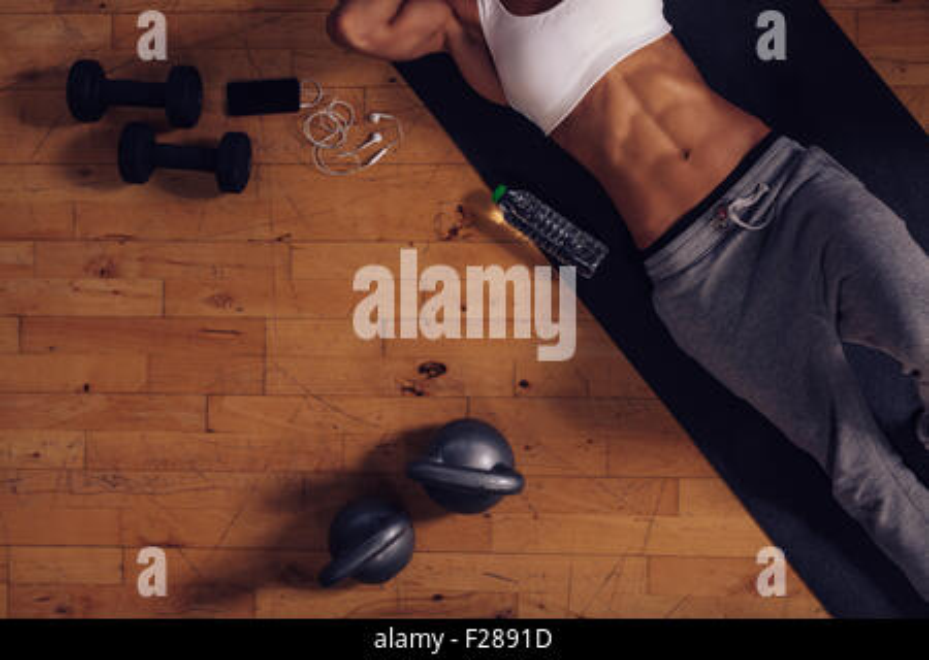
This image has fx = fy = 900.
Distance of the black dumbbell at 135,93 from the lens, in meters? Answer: 1.520 meters
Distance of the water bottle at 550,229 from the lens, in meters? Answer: 1.539 meters
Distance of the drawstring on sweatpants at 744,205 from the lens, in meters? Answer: 1.394 meters
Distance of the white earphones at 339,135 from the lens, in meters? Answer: 1.559 meters
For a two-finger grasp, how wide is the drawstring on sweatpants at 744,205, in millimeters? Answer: 57 millimeters
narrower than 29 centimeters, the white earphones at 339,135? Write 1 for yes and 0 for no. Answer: 1
